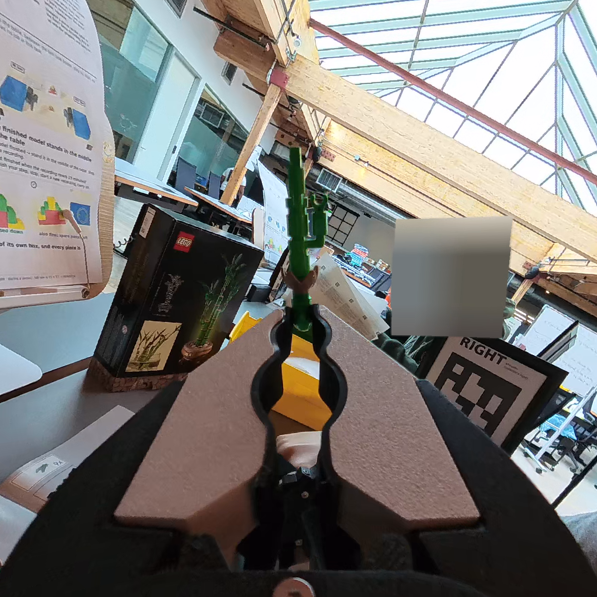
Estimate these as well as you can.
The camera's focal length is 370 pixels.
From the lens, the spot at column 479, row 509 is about 6.0cm away.
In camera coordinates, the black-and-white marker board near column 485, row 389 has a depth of 74.9cm.
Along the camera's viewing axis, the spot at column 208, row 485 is 6.6cm out.
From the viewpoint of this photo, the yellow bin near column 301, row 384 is 67.9cm away.
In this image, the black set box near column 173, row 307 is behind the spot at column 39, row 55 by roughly 15.1cm.
